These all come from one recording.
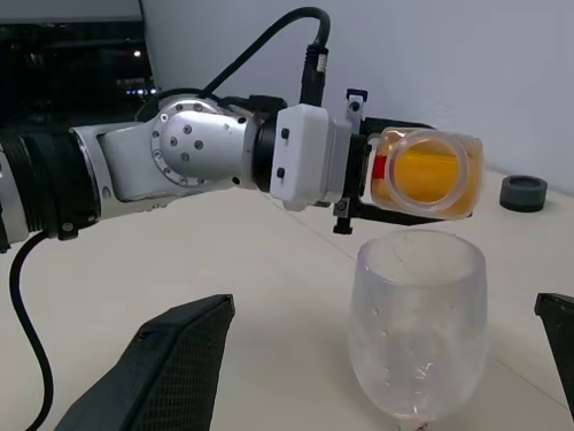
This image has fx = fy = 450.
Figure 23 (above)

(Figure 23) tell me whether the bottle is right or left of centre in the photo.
Right
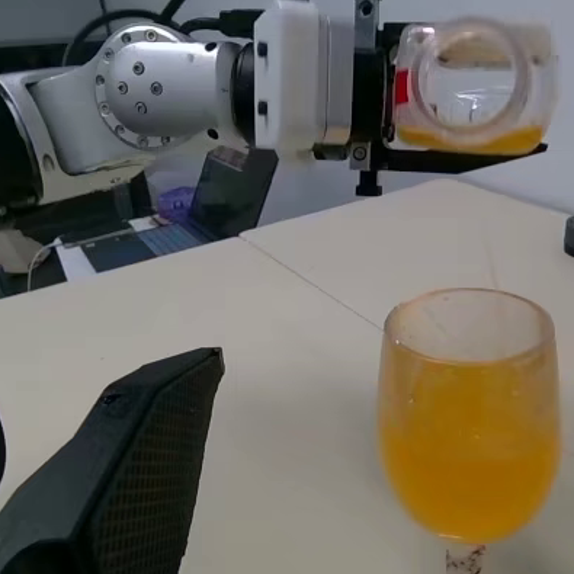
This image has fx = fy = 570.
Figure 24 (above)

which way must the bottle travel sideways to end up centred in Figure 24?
Left
